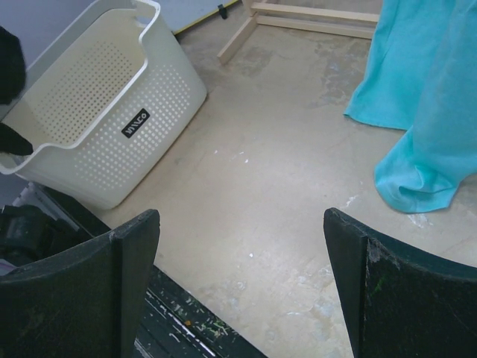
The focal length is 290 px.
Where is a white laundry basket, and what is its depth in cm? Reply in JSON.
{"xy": [116, 98], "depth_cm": 46.8}
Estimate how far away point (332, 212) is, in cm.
13.7
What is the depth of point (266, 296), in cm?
39.8
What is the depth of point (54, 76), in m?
0.613
